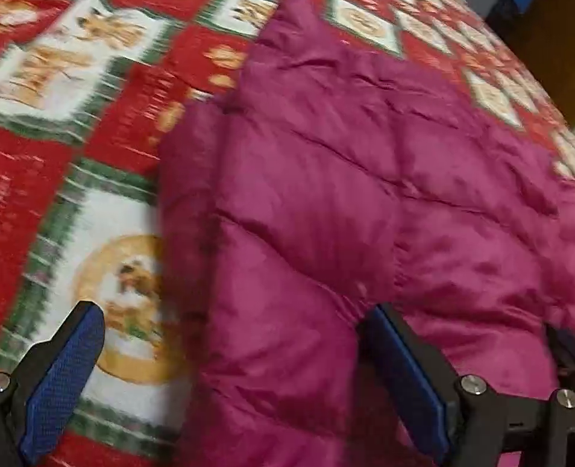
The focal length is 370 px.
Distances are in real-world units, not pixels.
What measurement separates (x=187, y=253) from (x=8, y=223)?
0.065 metres

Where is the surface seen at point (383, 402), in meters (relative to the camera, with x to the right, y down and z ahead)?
(0.030, 0.051, 0.102)

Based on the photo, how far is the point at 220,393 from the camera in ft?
0.283

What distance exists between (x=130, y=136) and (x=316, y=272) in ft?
0.309

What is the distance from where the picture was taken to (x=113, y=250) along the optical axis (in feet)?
0.375

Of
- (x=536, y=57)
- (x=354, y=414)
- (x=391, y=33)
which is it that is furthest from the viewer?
(x=536, y=57)

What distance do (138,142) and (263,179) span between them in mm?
61

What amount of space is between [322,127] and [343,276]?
0.063 metres

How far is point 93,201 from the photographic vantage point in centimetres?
12.0

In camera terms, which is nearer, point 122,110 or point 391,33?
point 122,110

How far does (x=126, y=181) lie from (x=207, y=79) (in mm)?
83

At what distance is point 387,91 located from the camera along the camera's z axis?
7.60 inches

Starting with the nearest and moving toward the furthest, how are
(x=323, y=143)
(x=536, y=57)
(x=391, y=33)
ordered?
(x=323, y=143) → (x=391, y=33) → (x=536, y=57)

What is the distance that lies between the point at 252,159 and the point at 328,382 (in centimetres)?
7.5

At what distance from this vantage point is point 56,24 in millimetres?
166

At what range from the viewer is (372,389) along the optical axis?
0.105 metres

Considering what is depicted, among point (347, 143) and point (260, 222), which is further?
point (347, 143)

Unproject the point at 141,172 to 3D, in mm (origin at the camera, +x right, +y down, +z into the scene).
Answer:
(-56, -24, 135)

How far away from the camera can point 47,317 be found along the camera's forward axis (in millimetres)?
94

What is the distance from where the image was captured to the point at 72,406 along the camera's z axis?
0.074 metres

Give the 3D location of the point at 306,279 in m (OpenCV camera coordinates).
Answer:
(0.006, 0.014, 0.117)

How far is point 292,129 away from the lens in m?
0.140

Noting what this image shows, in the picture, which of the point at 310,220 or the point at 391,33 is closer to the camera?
the point at 310,220
